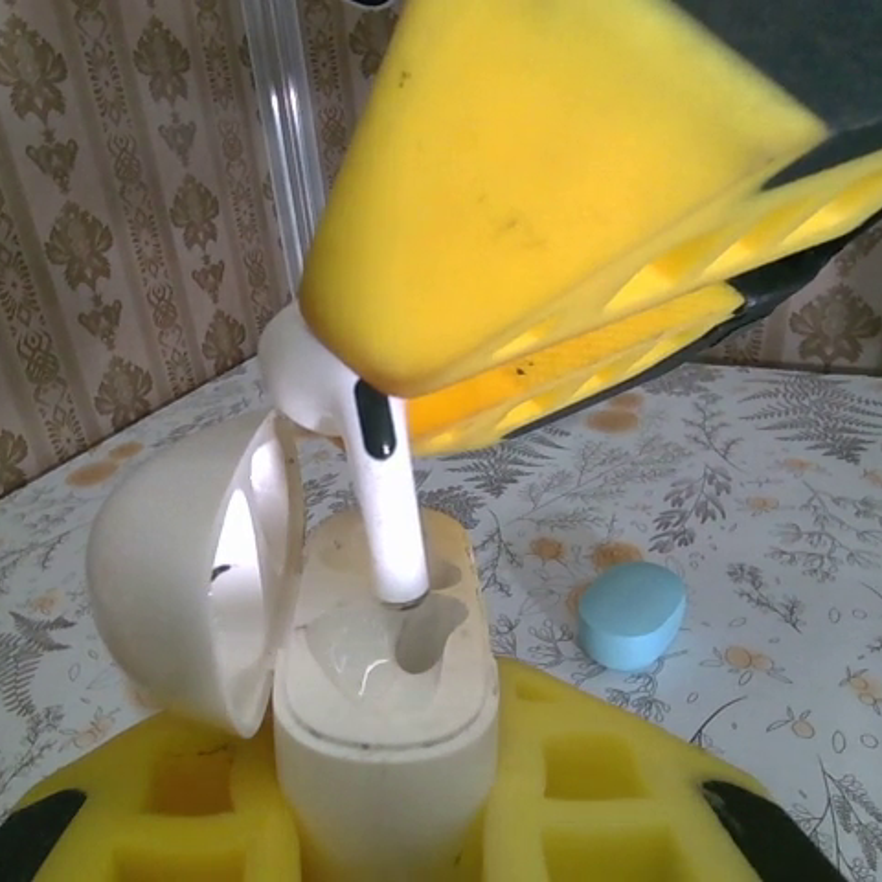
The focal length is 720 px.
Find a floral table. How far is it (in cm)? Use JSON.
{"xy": [814, 554], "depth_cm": 38.2}
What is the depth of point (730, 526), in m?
0.413
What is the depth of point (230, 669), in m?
0.060
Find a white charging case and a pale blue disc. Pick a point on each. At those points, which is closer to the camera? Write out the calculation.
White charging case: at (383, 737), depth ≈ 5.5 cm
Pale blue disc: at (631, 616), depth ≈ 32.1 cm
Depths: 5.5 < 32.1
Closer: white charging case
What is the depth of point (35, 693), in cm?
35.5
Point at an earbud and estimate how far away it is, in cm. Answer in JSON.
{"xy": [383, 498], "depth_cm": 6.6}
